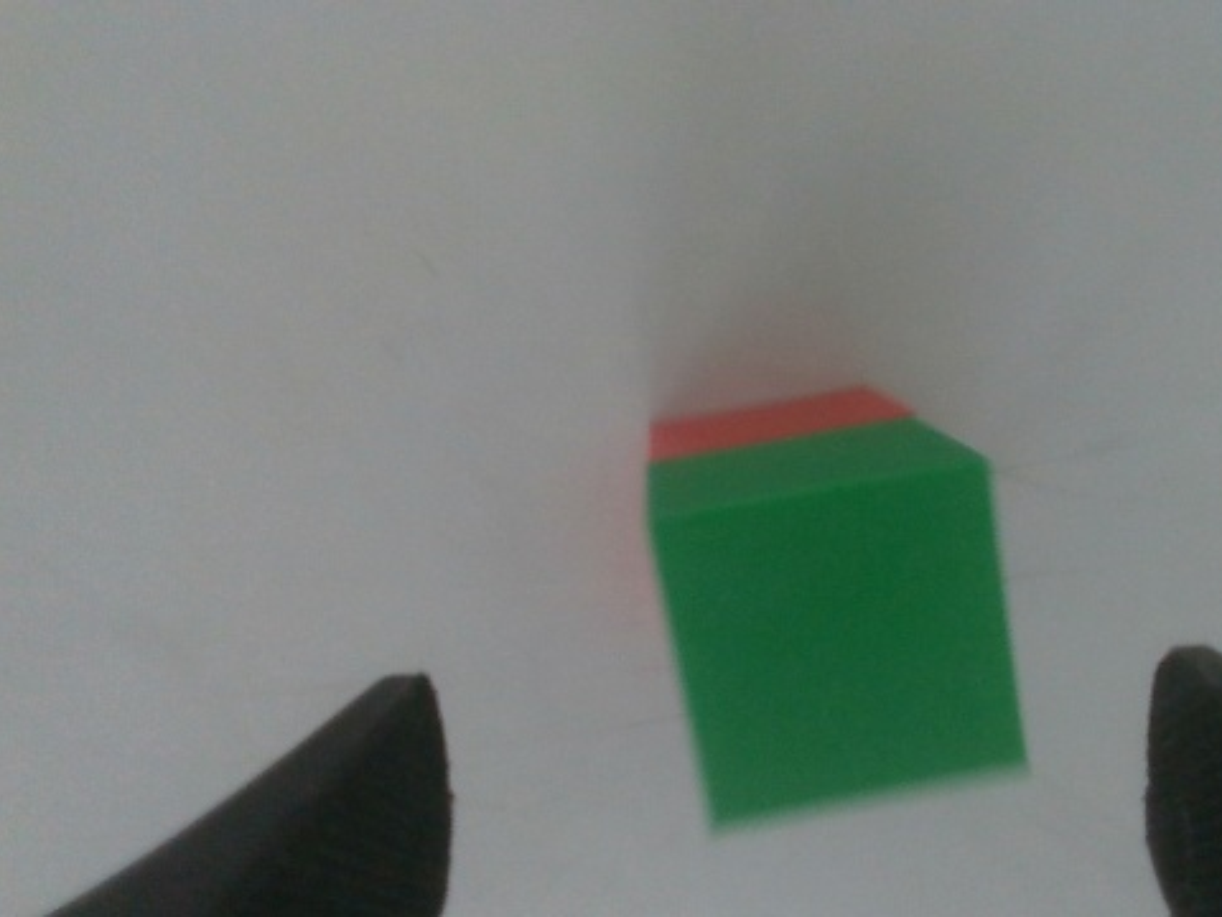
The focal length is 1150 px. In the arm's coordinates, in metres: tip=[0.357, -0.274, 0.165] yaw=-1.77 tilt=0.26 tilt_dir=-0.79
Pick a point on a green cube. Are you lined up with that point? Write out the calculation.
Green cube: at (826, 546)
Going straight down, the gripper lands at: (774, 676)
Error right in the picture: about 0.007 m
Error up in the picture: about 0.017 m
Picture right, in the arm's axes = (cos(yaw), sin(yaw)) = (cos(-1.77), sin(-1.77)) = (-0.198, -0.980)
Picture up, in the arm's axes = (-sin(yaw), cos(yaw)) = (0.980, -0.198)
Move = error right * picture right + error up * picture up = 0.007 * (-0.198, -0.980) + 0.017 * (0.980, -0.198) = (0.015, -0.010) m
Goal = tip + move = (0.357, -0.274) + (0.015, -0.010) = (0.372, -0.284) m
Length of the move = sqrt(0.015^2 + (-0.010)^2) = 0.018 m
Lined up (within 0.02 m)? 0.018 < 0.02, so yes
